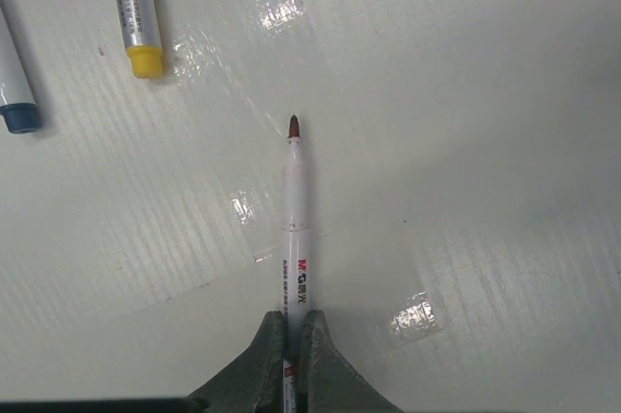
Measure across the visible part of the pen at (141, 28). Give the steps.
Actual size ≈ 1.0 cm
Edge pixels: (123, 32), (157, 26)
Size in pixels = √((157 − 123)² + (32 − 26)²) = 35 px
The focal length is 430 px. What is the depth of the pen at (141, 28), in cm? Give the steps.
Depth = focal length × actual size / size in pixels = 430 × 1.0 / 35 = 12.3 cm
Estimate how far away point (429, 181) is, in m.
0.140
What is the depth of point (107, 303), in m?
0.151
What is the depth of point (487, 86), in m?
0.133
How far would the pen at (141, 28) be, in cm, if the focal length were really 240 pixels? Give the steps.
Depth = focal length × actual size / size in pixels = 240 × 1.0 / 35 = 6.9 cm
